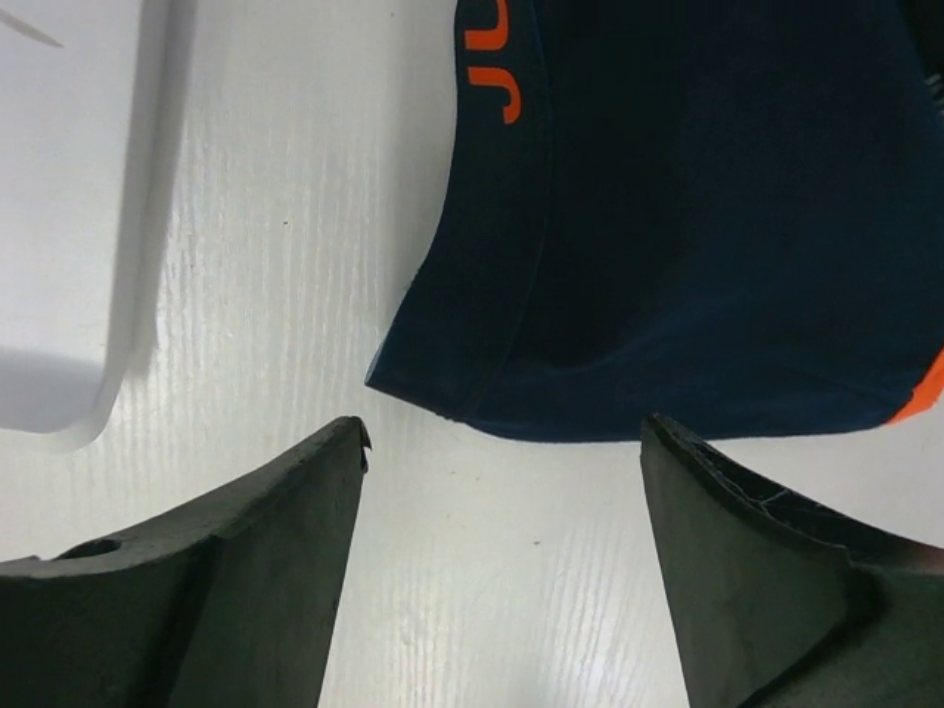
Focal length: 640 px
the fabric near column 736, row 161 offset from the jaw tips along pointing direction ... 4.7 cm
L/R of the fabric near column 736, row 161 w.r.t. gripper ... Right
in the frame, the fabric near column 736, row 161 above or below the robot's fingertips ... Above
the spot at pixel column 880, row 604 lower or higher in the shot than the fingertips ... Lower
